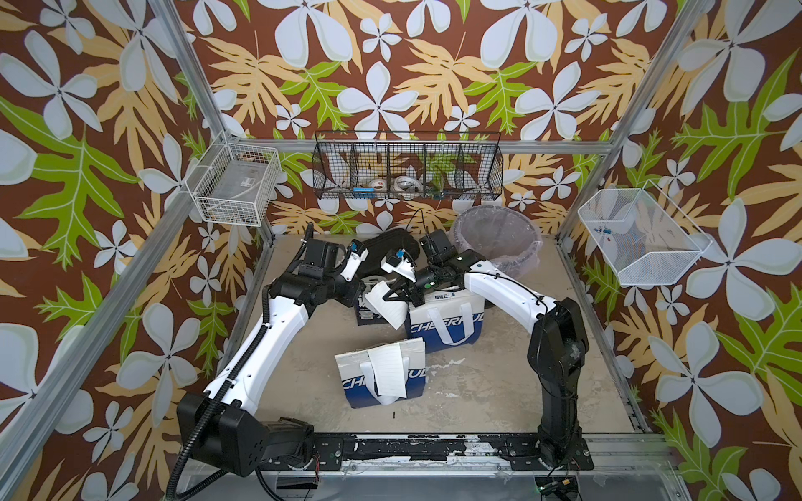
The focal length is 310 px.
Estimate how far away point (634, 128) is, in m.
0.89
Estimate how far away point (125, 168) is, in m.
0.61
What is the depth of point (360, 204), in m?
1.17
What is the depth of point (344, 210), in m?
1.18
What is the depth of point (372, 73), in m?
0.80
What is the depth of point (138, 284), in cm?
59.9
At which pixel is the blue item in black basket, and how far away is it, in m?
(359, 192), 0.915 m
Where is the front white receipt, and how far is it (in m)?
(387, 362), 0.678 m
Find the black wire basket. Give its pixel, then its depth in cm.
(375, 165), 99.5 cm
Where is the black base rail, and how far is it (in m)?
(448, 451), 0.765 m
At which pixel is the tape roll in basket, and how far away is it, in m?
(408, 186), 0.994 m
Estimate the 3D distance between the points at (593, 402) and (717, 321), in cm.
35.4
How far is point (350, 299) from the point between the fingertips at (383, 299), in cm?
12.6
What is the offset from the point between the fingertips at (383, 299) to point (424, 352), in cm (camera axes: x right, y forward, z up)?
9.7, -12.1, -10.4
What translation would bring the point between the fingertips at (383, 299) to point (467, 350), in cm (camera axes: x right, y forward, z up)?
24.7, 11.8, -16.4
